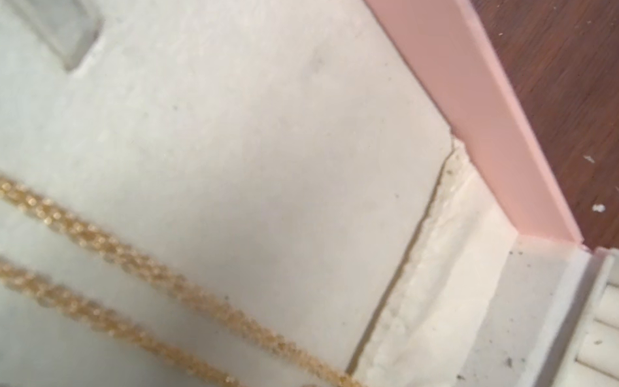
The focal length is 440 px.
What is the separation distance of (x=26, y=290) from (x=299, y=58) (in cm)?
6.2

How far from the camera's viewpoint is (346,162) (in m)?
0.10

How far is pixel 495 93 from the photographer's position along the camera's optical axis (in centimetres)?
10.6

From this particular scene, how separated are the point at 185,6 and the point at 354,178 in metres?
0.05

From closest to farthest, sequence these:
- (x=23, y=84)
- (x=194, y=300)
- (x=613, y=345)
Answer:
(x=23, y=84)
(x=194, y=300)
(x=613, y=345)

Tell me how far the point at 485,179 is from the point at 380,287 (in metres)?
0.05

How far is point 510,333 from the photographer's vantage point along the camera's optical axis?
13.6cm

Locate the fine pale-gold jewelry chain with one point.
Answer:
(55,212)

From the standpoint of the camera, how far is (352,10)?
0.10m

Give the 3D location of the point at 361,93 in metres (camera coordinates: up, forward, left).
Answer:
(0.022, 0.103, -0.012)

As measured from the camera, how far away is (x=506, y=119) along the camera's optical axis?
4.43 inches

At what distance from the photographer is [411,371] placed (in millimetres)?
123

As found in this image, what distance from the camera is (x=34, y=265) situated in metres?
0.07

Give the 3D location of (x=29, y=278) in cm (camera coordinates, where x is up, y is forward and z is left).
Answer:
(-1.2, 6.6, 4.3)

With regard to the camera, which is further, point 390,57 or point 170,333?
point 390,57

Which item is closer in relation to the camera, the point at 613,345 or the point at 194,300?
the point at 194,300

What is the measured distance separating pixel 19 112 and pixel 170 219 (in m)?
0.03

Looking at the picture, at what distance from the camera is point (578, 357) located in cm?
13.1
